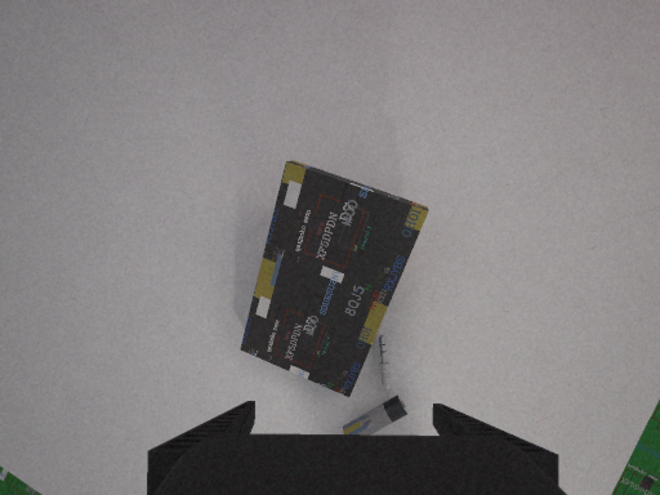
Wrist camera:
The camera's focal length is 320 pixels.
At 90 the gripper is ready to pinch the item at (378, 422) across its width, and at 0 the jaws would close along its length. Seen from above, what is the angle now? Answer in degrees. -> Approx. 32°
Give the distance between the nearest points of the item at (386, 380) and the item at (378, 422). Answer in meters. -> Approx. 0.009 m
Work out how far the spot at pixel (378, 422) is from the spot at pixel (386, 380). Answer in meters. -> Approx. 0.042 m
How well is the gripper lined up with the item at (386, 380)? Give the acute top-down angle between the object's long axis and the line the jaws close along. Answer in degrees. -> Approx. 83°
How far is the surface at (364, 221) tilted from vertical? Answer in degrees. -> Approx. 69°
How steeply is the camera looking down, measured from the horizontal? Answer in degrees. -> Approx. 83°
